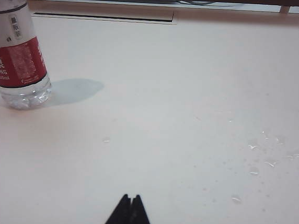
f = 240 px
- depth of the bottle at [17, 50] (millimeters): 280
- distance from camera to pixel [192, 16] (millimeters): 656
- estimated 3D distance, pixel [24, 127] to the bottle at [17, 50] (millimeters): 93
- pixel [290, 157] distance to camera (millimeters): 263
- sensor-to-pixel [37, 23] distance (millimeters): 604
- pixel [158, 82] distance to camera (millimeters): 388
- camera distance pixel [164, 32] minus pixel [24, 127] (millimeters): 258
- viewer distance to pixel [218, 63] (millimeters): 440
